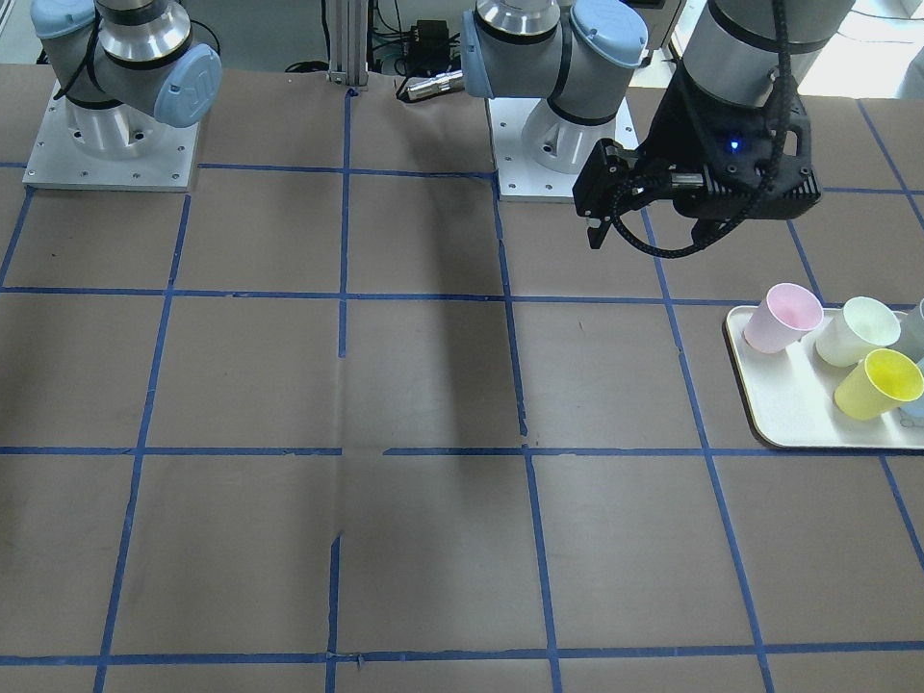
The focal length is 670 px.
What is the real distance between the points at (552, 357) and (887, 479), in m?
0.45
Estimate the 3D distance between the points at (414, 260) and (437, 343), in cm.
14.7
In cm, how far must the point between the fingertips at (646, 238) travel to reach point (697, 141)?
14.0
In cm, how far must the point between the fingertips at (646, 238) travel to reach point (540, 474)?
37.2
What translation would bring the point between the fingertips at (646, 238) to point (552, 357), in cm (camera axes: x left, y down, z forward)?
-0.4, 10.6, 35.8
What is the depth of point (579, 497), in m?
0.84
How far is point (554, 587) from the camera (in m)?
0.78
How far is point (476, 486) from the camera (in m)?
0.84
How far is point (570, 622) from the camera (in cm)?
76.4
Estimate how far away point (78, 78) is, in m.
0.94
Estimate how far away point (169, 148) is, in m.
1.09
